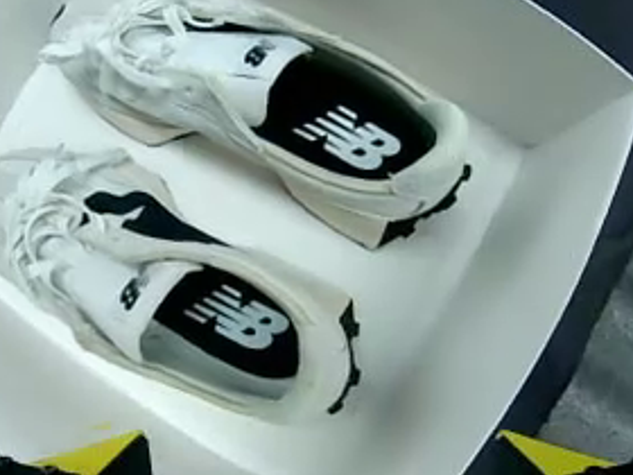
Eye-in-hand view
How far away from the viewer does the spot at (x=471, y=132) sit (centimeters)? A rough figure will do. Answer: 32 cm.
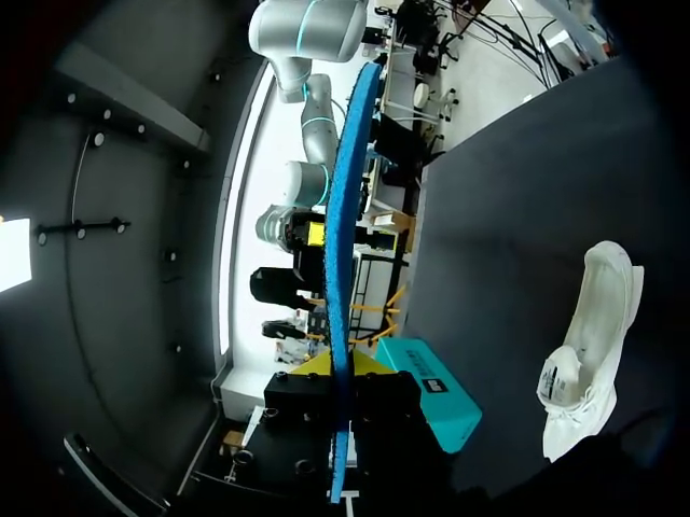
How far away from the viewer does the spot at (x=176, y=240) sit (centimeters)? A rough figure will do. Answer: 267 cm.
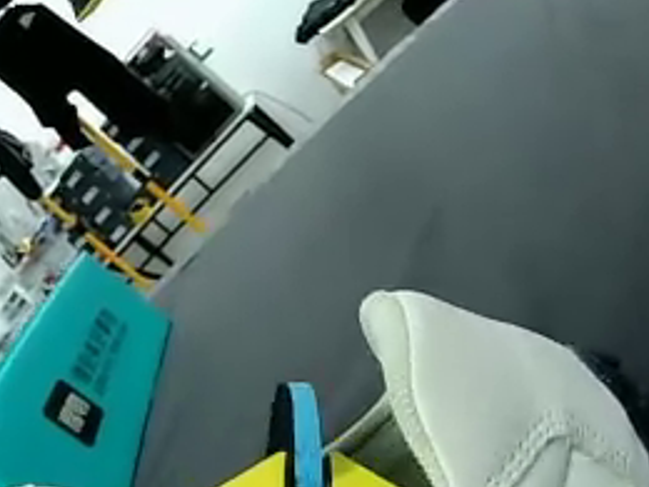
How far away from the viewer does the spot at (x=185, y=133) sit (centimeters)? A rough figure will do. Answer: 263 cm.
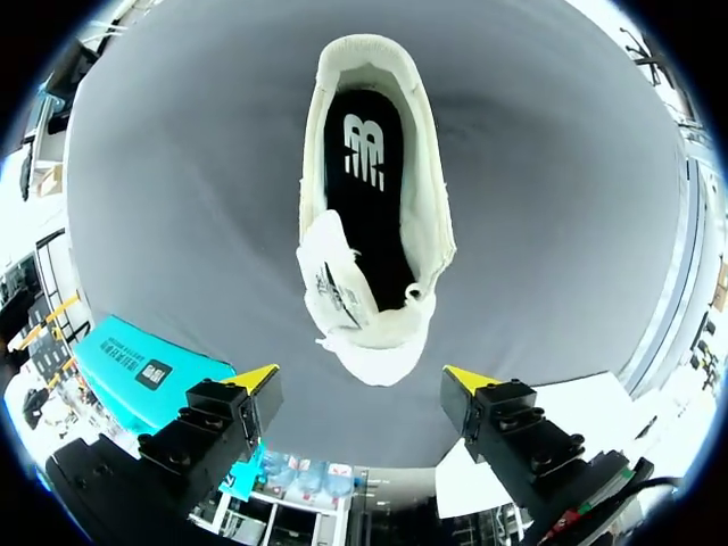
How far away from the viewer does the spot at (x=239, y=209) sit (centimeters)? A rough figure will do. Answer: 22 cm.
